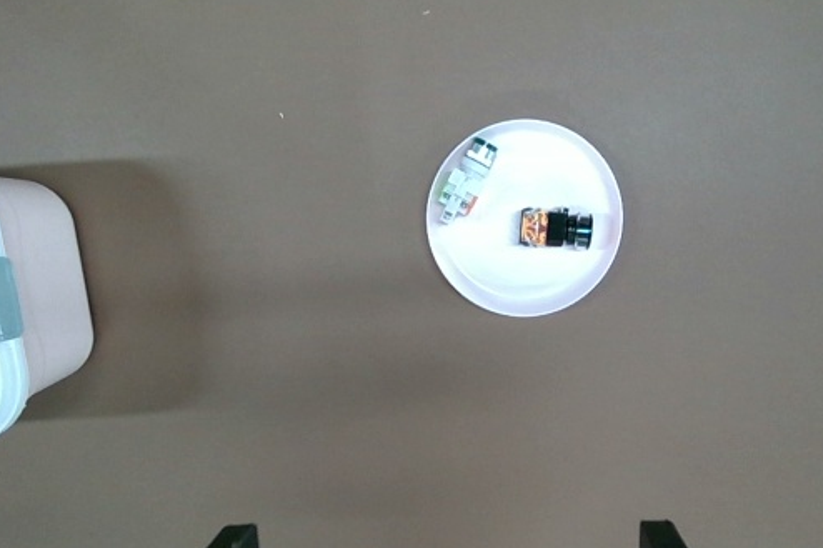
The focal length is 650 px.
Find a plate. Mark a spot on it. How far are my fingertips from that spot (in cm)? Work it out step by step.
Where the fingertips would meet: pixel (449, 535), depth ≈ 16.4 cm
Plate: pixel (548, 169), depth ≈ 60.9 cm
Forward = object depth - fingertip depth = 60.9 - 16.4 = 44.5 cm
Right of the fingertips ≈ 6.4 cm
Down from the fingertips ≈ -18.4 cm
Distance = √(forward² + right² + down²) = √(44.5² + 6.4² + (-18.4)²) = 48.6 cm
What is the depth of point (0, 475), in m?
0.687
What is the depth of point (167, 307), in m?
0.650
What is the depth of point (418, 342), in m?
0.647
